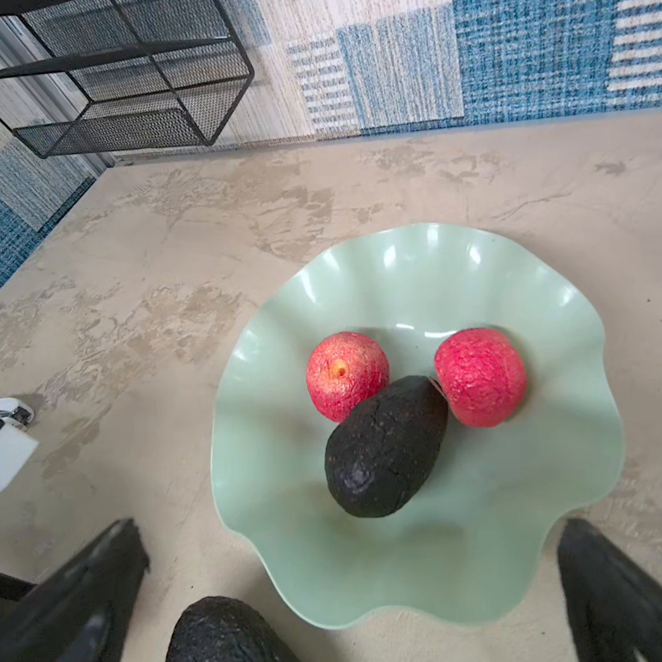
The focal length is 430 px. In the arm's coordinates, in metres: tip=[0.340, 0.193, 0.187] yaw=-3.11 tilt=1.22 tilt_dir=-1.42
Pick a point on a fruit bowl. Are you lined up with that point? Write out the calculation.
Fruit bowl: at (405, 286)
Going straight down, the gripper lands at: (431, 621)
Gap right in the picture ~ 0.003 m
Gap up in the picture ~ 0.195 m
Picture right, in the arm's axes = (cos(yaw), sin(yaw)) = (cos(-3.11), sin(-3.11)) = (-1.000, -0.032)
Picture up, in the arm's axes = (-sin(yaw), cos(yaw)) = (0.032, -1.000)
Move = gap right * picture right + gap up * picture up = 0.003 * (-1.000, -0.032) + 0.195 * (0.032, -1.000) = (0.003, -0.195) m
Target = tip + move = (0.340, 0.193) + (0.003, -0.195) = (0.343, -0.002) m
Length of the move = sqrt(0.003**2 + (-0.195)**2) = 0.195 m
Lined up (within 0.02 m)? 0.195 >= 0.02, so no
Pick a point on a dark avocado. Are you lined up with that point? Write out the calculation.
Dark avocado: at (380, 454)
Going straight down, the gripper lands at: (431, 621)
Gap right in the picture ~ -0.018 m
Gap up in the picture ~ 0.069 m
Picture right, in the arm's axes = (cos(yaw), sin(yaw)) = (cos(-3.11), sin(-3.11)) = (-1.000, -0.032)
Picture up, in the arm's axes = (-sin(yaw), cos(yaw)) = (0.032, -1.000)
Move = gap right * picture right + gap up * picture up = -0.018 * (-1.000, -0.032) + 0.069 * (0.032, -1.000) = (0.020, -0.068) m
Target = tip + move = (0.340, 0.193) + (0.020, -0.068) = (0.360, 0.125) m
Length of the move = sqrt(0.020**2 + (-0.068)**2) = 0.071 m
Lined up (within 0.02 m)? 0.071 >= 0.02, so no
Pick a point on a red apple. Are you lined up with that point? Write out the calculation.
Red apple: at (346, 367)
Going straight down, the gripper lands at: (431, 621)
Gap right in the picture ~ -0.039 m
Gap up in the picture ~ 0.128 m
Picture right, in the arm's axes = (cos(yaw), sin(yaw)) = (cos(-3.11), sin(-3.11)) = (-1.000, -0.032)
Picture up, in the arm's axes = (-sin(yaw), cos(yaw)) = (0.032, -1.000)
Move = gap right * picture right + gap up * picture up = -0.039 * (-1.000, -0.032) + 0.128 * (0.032, -1.000) = (0.043, -0.127) m
Target = tip + move = (0.340, 0.193) + (0.043, -0.127) = (0.383, 0.066) m
Length of the move = sqrt(0.043**2 + (-0.127)**2) = 0.134 m
Lined up (within 0.02 m)? 0.134 >= 0.02, so no
